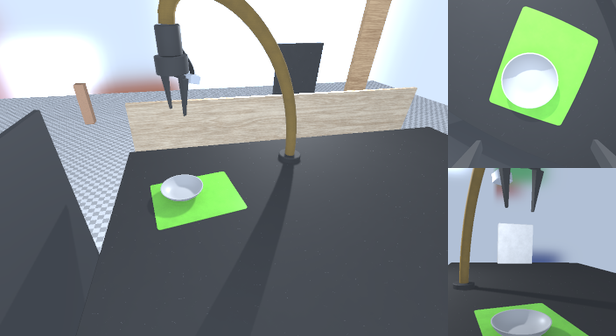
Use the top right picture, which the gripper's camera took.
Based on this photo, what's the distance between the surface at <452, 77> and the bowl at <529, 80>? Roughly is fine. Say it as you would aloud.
two hundred twenty-five millimetres
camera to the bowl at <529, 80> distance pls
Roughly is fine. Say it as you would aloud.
three hundred fifty-two millimetres
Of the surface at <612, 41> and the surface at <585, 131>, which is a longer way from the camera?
the surface at <585, 131>
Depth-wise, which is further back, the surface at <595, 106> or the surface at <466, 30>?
the surface at <595, 106>
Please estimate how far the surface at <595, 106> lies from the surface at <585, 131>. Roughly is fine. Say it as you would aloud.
ninety-one millimetres
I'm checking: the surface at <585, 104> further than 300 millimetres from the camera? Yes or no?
yes
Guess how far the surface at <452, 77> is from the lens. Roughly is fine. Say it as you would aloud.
three hundred forty-five millimetres
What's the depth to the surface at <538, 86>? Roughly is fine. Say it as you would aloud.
three hundred fifty-seven millimetres
